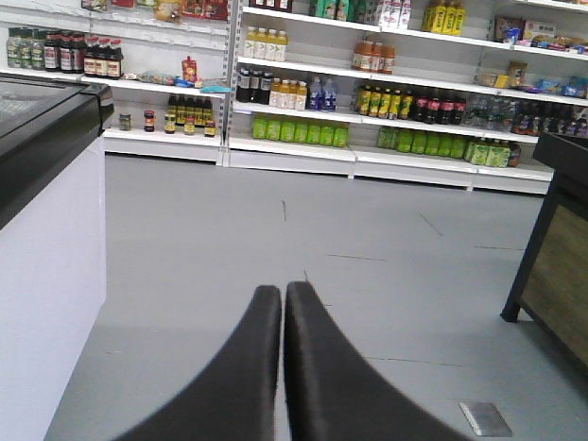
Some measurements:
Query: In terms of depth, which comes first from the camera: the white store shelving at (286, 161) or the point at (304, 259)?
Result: point at (304, 259)
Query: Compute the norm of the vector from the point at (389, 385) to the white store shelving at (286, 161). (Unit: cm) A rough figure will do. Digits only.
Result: 311
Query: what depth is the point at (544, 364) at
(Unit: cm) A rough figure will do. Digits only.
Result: 168
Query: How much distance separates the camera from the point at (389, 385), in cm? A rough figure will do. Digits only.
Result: 7
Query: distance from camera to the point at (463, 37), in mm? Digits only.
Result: 3321
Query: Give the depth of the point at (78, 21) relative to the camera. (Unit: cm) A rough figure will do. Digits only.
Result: 297
